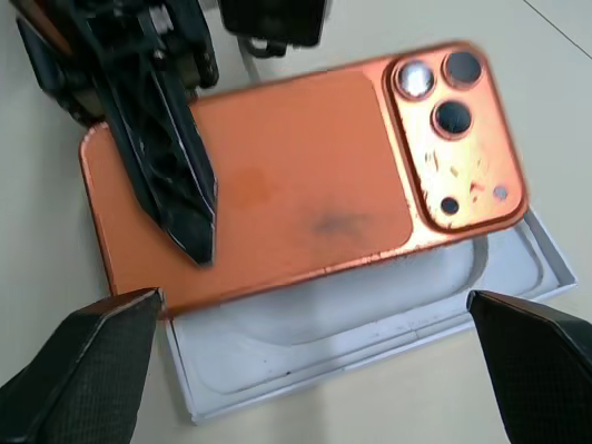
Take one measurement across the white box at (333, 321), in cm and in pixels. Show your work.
Real span: about 18.9 cm
Edges: (177, 373), (557, 248)
Apparent span = sqrt((557 - 177)^2 + (373 - 248)^2) = 400 px
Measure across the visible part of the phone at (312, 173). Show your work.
Real span: about 15.4 cm
Edges: (97, 230), (505, 124)
Apparent span = sqrt((505 - 97)^2 + (230 - 124)^2) = 422 px
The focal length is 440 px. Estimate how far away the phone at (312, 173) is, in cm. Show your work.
Distance = focal length * real span / apparent span = 440 * 15.4 / 422 = 16.1 cm
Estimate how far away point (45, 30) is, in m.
0.13
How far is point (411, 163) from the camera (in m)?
0.16
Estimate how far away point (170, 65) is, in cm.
14.1
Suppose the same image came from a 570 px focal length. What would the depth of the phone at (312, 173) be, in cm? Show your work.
Distance = focal length * real span / apparent span = 570 * 15.4 / 422 = 20.8 cm
